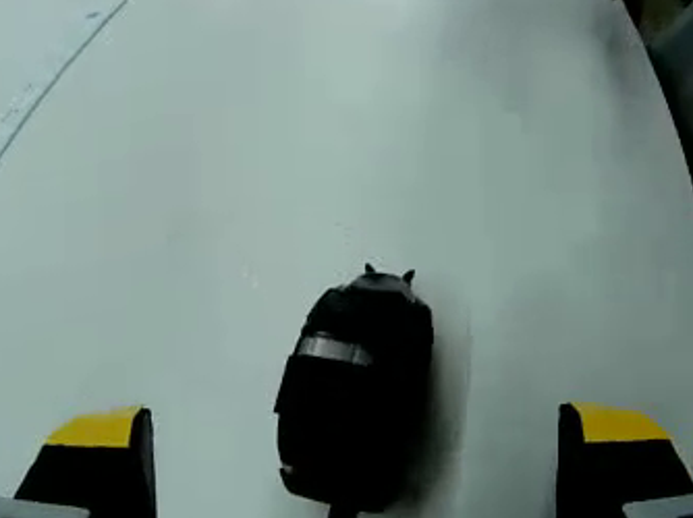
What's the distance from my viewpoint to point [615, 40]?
11.6 in
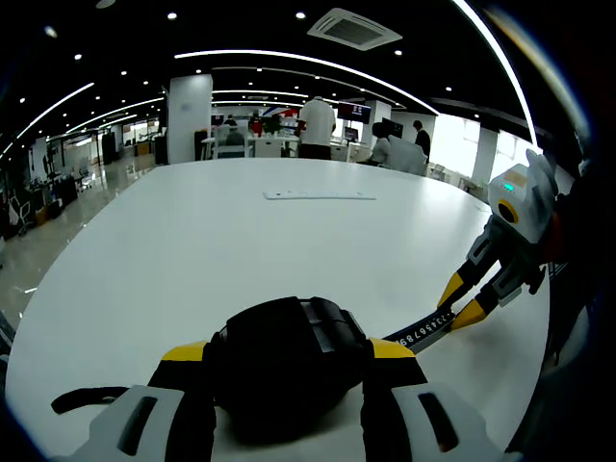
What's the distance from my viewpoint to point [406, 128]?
208.7 in
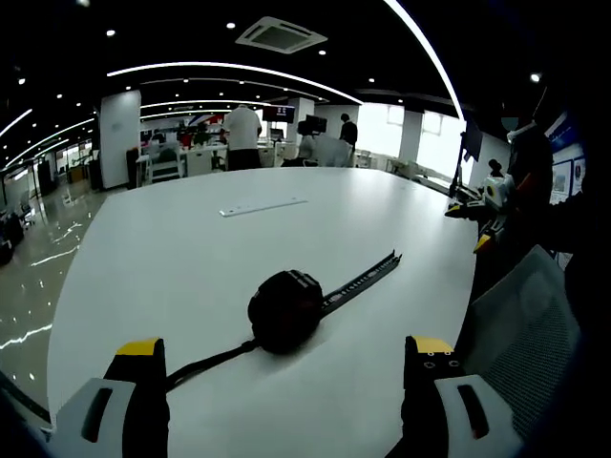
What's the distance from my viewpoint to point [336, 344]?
9.0 in
